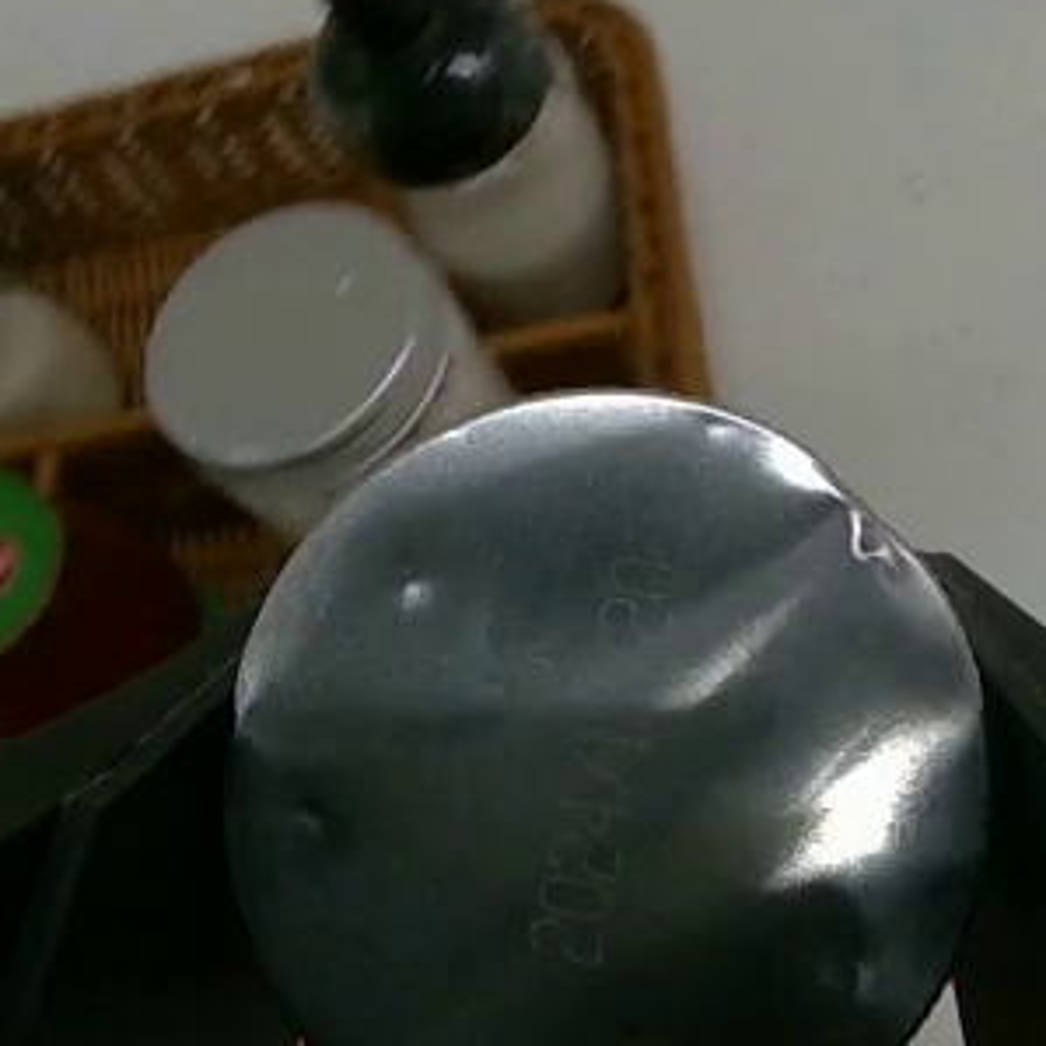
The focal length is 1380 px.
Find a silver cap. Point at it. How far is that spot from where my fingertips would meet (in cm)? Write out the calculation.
Where the fingertips would meet: pixel (631, 593), depth ~ 14.9 cm
Silver cap: pixel (606, 771), depth ~ 9.8 cm
Ahead = object depth - fingertip depth = 9.8 - 14.9 = -5.1 cm
Right of the fingertips ~ 0.0 cm
Down from the fingertips ~ 0.6 cm
Total distance = sqrt(ahead**2 + right**2 + down**2) = sqrt((-5.1)**2 + 0.0**2 + 0.6**2) = 5.1 cm
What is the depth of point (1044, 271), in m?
0.413
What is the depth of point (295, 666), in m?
0.101
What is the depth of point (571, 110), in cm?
36.8
